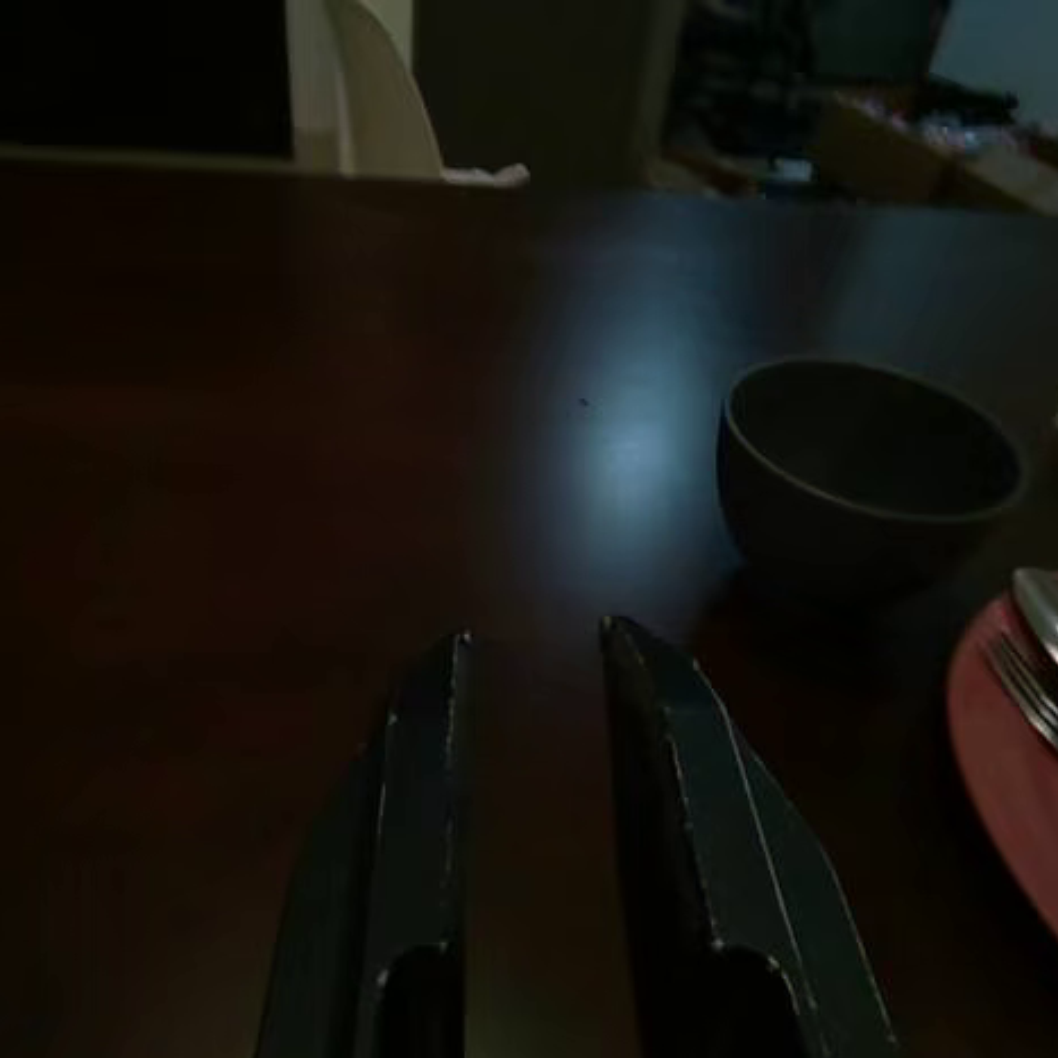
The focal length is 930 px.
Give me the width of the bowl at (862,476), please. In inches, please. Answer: 3.4 in.
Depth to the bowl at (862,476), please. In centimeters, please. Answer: 34.4 cm.
